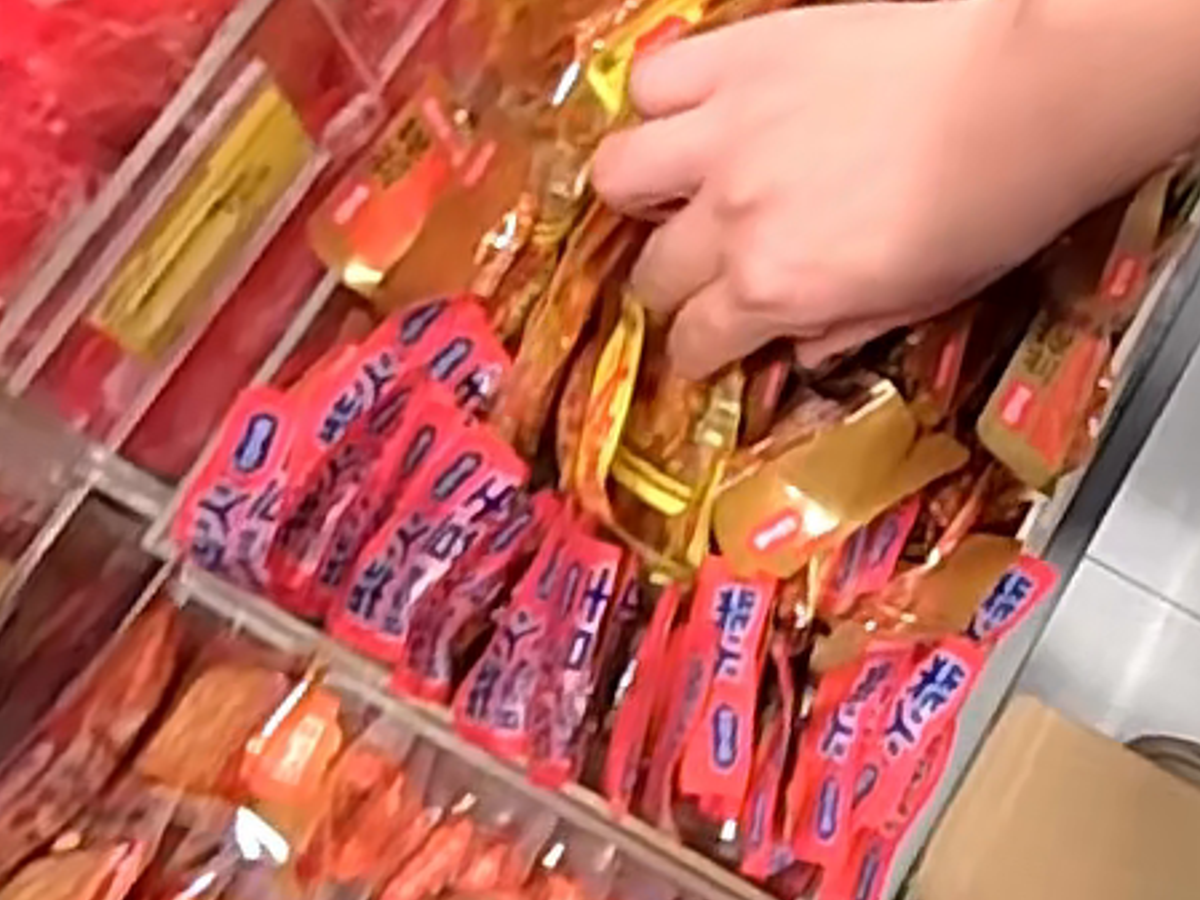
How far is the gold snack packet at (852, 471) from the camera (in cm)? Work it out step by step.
Edge pixels: (711, 550), (924, 412)
Real size ≈ 8.0 cm
Size in the image = sqrt((924 - 711)^2 + (550 - 412)^2) = 254 px
Focal length ≈ 1530 px
Depth = focal length * real size / size in the image = 1530 * 8.0 / 254 = 48.2 cm
